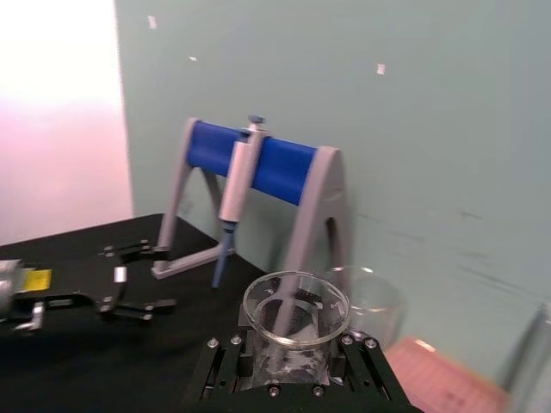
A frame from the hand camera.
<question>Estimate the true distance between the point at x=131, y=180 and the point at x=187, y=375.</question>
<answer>81.4 cm</answer>
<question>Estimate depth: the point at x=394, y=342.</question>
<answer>45.6 cm</answer>
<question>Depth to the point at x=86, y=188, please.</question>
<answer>100.6 cm</answer>
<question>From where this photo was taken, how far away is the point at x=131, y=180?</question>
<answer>108.1 cm</answer>
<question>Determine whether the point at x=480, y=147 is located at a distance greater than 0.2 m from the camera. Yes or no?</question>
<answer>yes</answer>
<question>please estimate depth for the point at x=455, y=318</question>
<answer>39.1 cm</answer>
